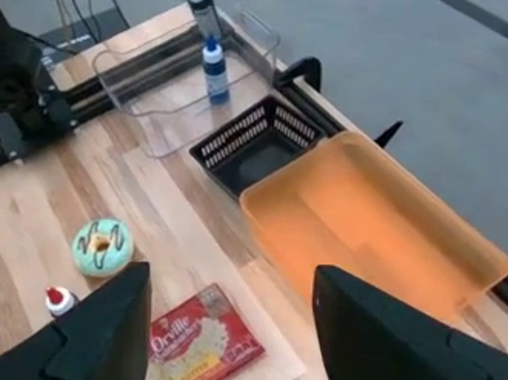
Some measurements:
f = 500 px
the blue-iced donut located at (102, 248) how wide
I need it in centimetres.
8.1 centimetres
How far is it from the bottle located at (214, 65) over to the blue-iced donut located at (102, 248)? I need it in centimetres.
31.6 centimetres
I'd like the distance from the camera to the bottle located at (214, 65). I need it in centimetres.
74.6 centimetres
